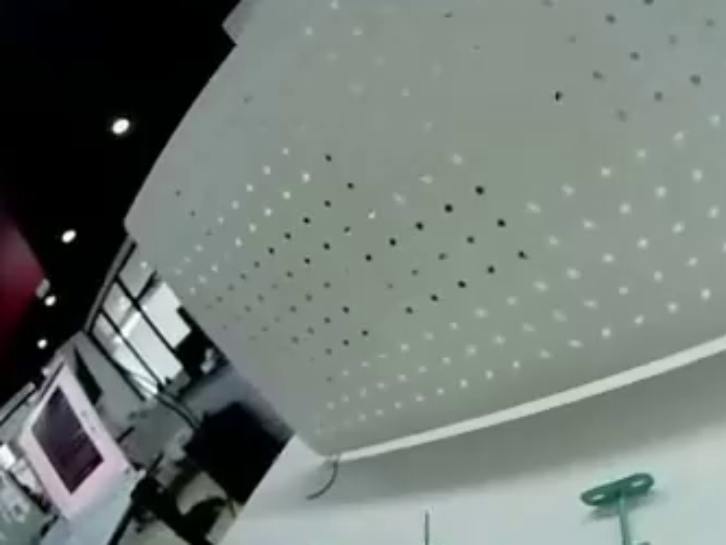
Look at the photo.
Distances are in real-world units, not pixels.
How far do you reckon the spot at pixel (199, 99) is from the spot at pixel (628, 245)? 341 millimetres.
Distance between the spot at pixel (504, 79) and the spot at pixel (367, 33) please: 92 millimetres.
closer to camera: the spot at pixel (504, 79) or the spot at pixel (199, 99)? The spot at pixel (504, 79).
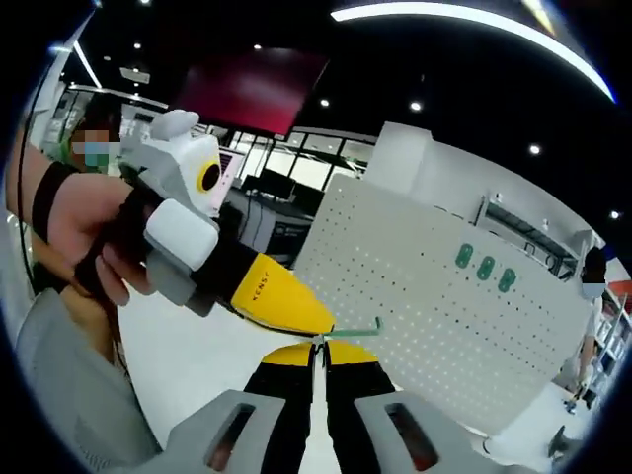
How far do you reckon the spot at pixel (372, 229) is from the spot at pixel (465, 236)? 193 millimetres.
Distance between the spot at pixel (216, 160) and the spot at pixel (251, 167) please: 5765 millimetres.
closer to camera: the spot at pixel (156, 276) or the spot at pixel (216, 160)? The spot at pixel (156, 276).
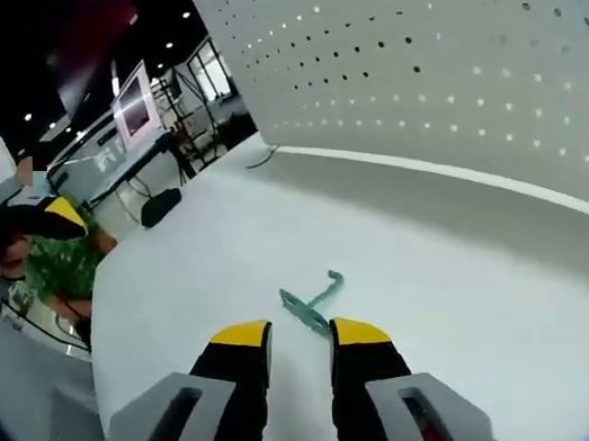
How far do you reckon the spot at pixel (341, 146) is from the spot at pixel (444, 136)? 133 millimetres.
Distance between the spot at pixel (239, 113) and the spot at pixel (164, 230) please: 2443 millimetres.
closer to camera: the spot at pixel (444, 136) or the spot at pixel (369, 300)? The spot at pixel (369, 300).
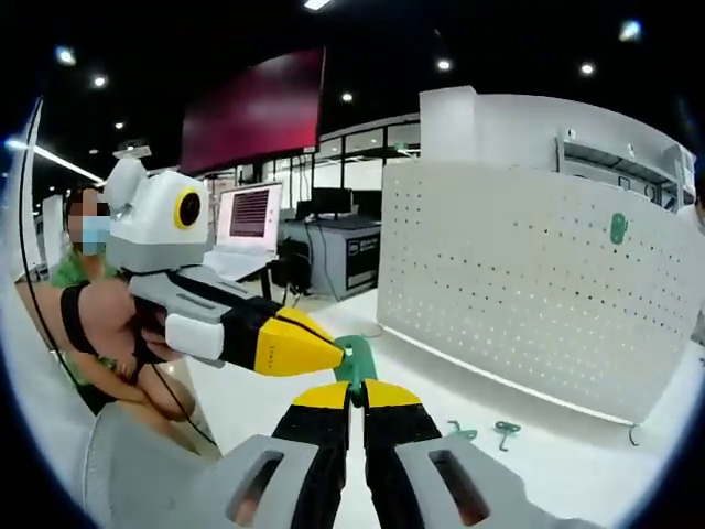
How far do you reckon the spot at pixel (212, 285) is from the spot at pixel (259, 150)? 571 millimetres.
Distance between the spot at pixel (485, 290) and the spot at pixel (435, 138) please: 2640 millimetres.
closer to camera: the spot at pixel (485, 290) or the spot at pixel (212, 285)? The spot at pixel (212, 285).
